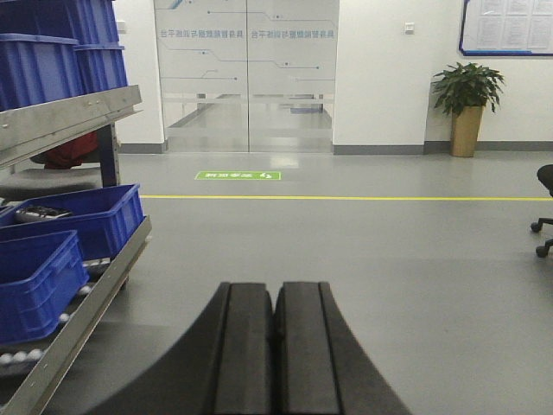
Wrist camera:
the spot at pixel (x=507, y=186) depth value - 11.2 feet.
the spot at pixel (x=497, y=57) z-depth - 14.5 feet.
the spot at pixel (x=122, y=254) distance to camera - 4.8 feet.
depth reading for the spot at pixel (x=476, y=54) - 14.6 feet.
depth at the spot at pixel (x=469, y=190) - 10.9 feet.
